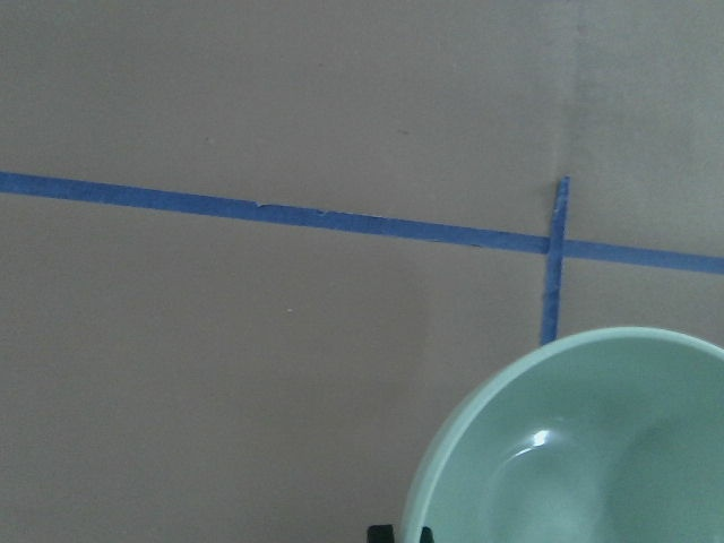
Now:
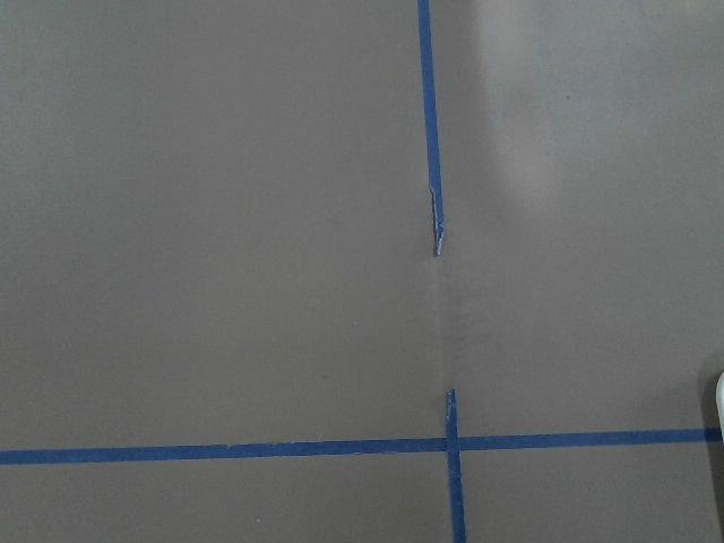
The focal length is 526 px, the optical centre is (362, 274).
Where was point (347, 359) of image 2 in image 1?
[436, 113]
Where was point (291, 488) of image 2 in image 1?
[341, 273]
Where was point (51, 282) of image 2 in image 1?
out of view
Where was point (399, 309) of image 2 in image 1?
[513, 59]
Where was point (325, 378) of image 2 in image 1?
[402, 134]
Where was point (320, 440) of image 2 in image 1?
[387, 216]
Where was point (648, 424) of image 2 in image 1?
out of view
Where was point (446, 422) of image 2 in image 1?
[552, 218]
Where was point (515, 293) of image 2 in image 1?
[659, 69]
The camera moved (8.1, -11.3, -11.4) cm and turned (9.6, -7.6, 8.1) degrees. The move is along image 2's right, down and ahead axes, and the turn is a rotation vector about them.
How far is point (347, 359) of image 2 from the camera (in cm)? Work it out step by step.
Match in image 1: (436, 113)
Lens distortion: small
With the camera's turn undone = (436, 113) rotated by (-9.6, 7.6, -8.1) degrees = (487, 189)
Parallax in y = 189 - 359 = -170 px
Pixels from centre = 189 - 274 = -85 px
Depth = (focal length * move down - pixels from centre * move ahead) / parallax = (526 * (-11.3) - (-85) * (-11.4)) / (-170) = (-5943.8 - 969) / (-170) = -6912.8 / (-170) = 40.7 cm
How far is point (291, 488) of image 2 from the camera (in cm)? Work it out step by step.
Match in image 1: (341, 273)
Lens distortion: small
With the camera's turn undone = (341, 273) rotated by (-9.6, 7.6, -8.1) degrees = (417, 360)
Parallax in y = 360 - 488 = -128 px
Pixels from centre = 360 - 274 = 86 px
Depth = (focal length * move down - pixels from centre * move ahead) / parallax = (526 * (-11.3) - 86 * (-11.4)) / (-128) = (-5943.8 - (-980.4)) / (-128) = -4963.4 / (-128) = 38.8 cm
